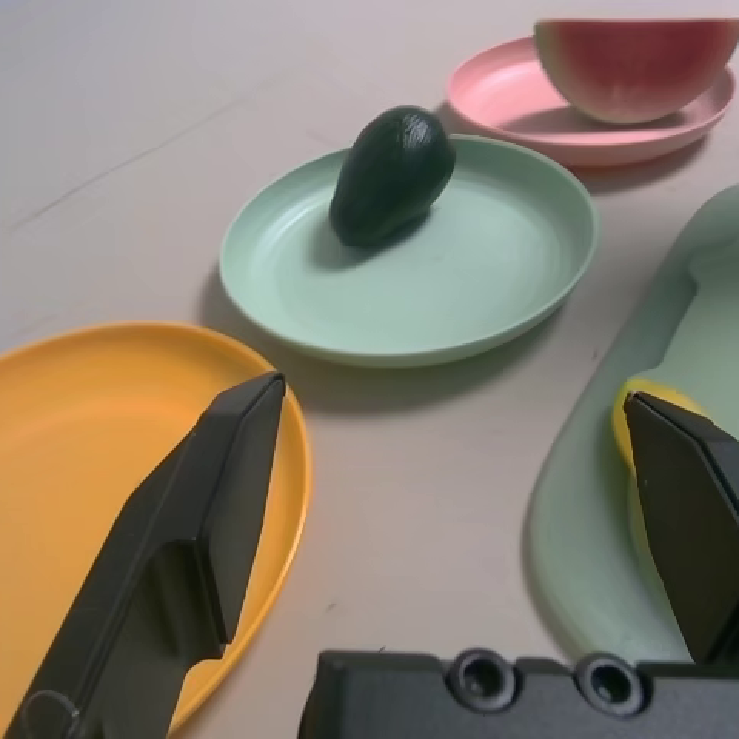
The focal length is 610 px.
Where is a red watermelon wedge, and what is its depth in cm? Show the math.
Position in the image: (636, 65)
Edge pixels: (544, 72), (721, 72)
Span in the image = 721 − 544 = 177 px
Actual span ≈ 11.3 cm
Depth = focal length × actual span ÷ span in the image = 610 × 11.3 ÷ 177 = 38.9 cm
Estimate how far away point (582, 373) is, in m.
0.269
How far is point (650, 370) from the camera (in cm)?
26.3
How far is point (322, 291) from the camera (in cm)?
32.3
